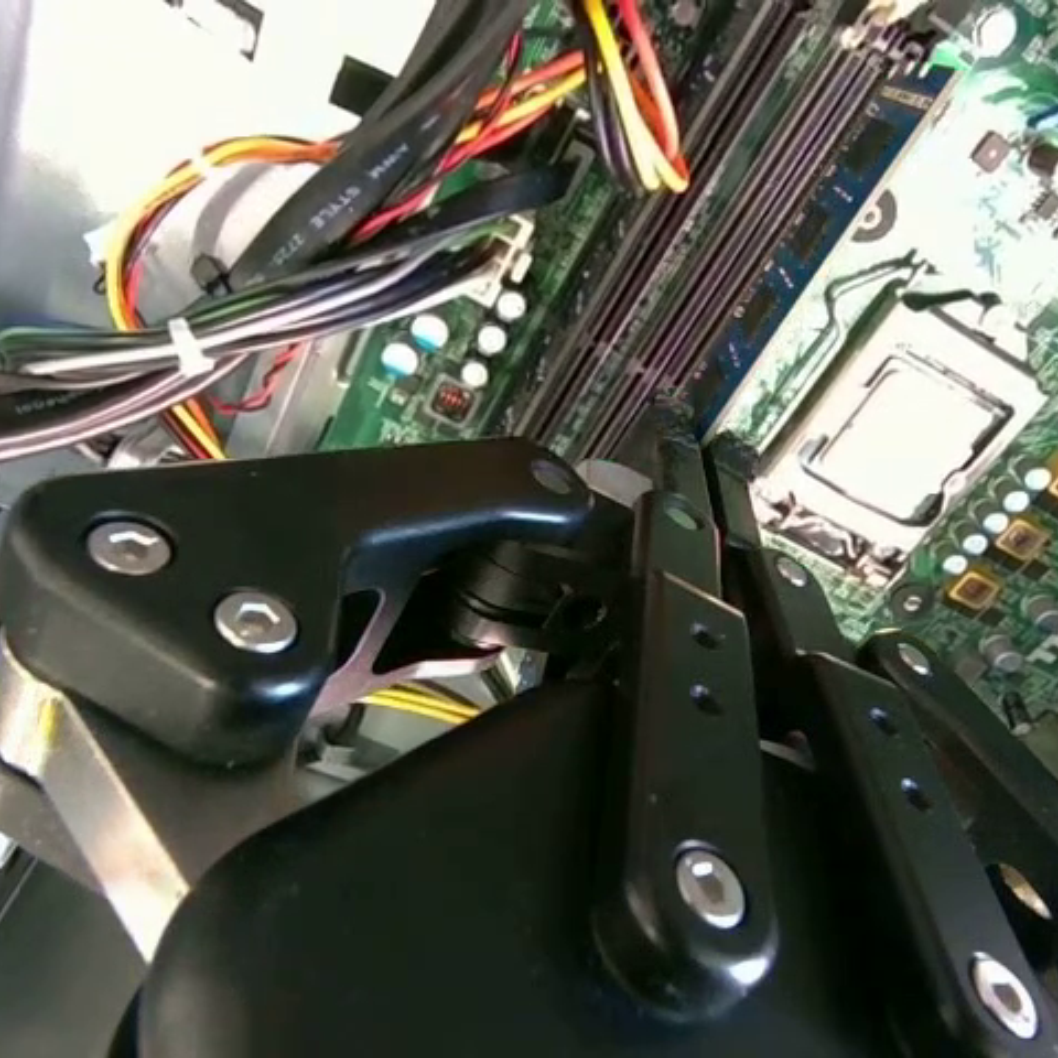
Query: Could you estimate how far the processor socket is from the camera?
Result: Roughly 0.199 m from the viewpoint.
Query: Grasp planning: width of the processor socket?
Result: Best guess: 0.056 m.
